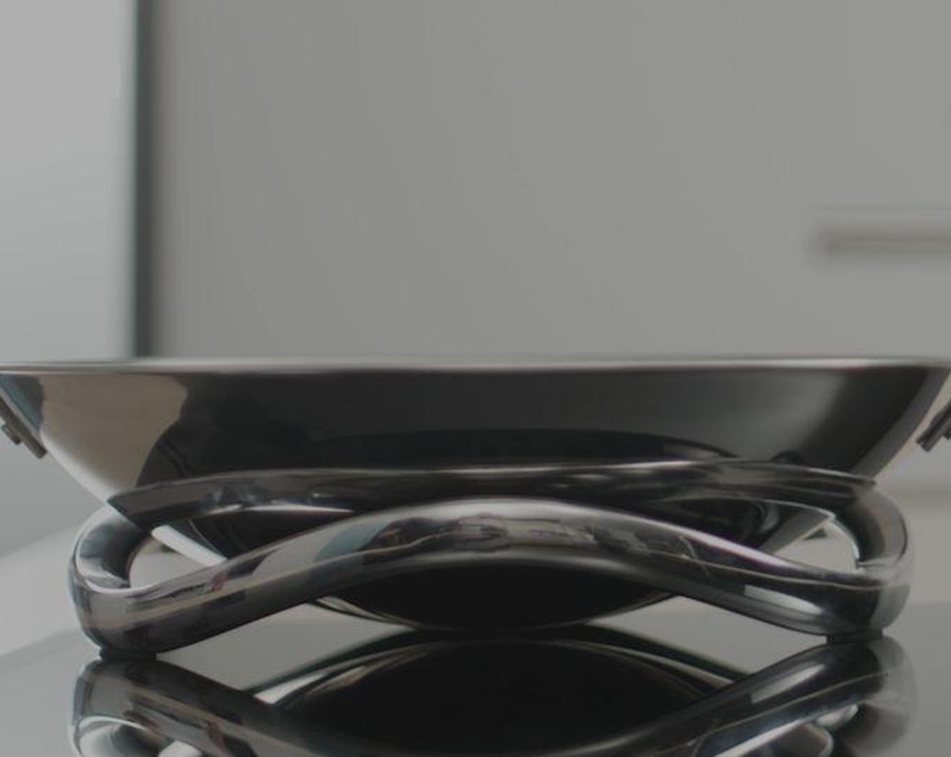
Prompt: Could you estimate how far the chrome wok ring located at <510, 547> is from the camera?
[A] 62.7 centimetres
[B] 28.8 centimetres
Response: [A] 62.7 centimetres

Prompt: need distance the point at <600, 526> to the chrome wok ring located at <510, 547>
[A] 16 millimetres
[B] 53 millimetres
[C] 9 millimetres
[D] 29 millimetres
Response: [D] 29 millimetres

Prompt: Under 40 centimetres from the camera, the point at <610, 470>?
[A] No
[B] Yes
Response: [A] No

